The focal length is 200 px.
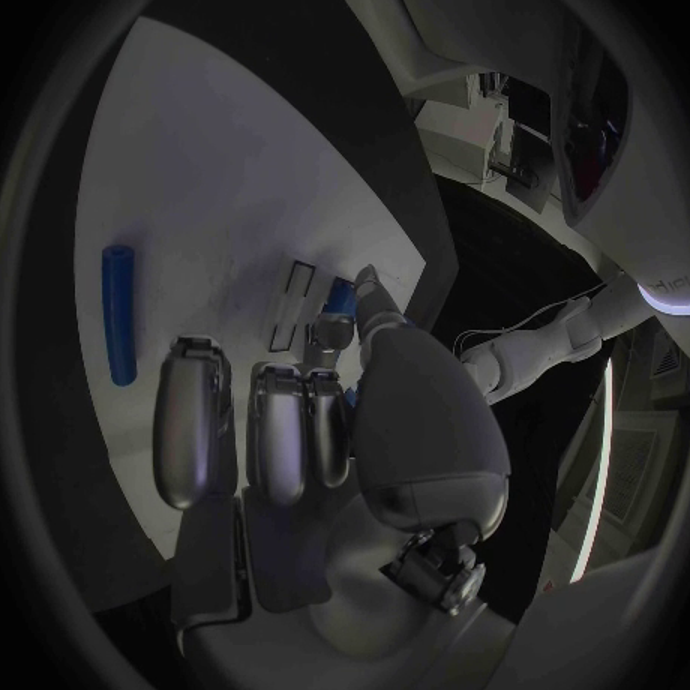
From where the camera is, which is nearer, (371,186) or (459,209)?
(371,186)

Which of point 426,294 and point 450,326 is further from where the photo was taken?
point 450,326

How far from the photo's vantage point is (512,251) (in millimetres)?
1043

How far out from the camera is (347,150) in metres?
0.125

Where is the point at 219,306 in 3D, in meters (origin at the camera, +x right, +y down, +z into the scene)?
(-0.075, -0.018, 0.108)

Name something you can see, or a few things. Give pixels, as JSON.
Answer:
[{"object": "blue rod", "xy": [120, 314]}]

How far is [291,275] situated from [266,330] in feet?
0.133

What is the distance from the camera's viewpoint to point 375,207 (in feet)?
0.576

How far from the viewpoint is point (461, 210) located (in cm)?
116.6

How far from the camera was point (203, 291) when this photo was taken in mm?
96

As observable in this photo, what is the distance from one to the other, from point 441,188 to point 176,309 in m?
1.600

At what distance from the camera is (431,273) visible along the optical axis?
0.398m

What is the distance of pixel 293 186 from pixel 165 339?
0.105 m

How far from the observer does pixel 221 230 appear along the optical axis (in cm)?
8.9

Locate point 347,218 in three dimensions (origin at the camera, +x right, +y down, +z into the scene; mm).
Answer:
(2, -84, 155)

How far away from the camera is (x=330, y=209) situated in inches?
5.48

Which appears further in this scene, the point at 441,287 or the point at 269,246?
the point at 441,287

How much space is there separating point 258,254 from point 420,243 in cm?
26.0
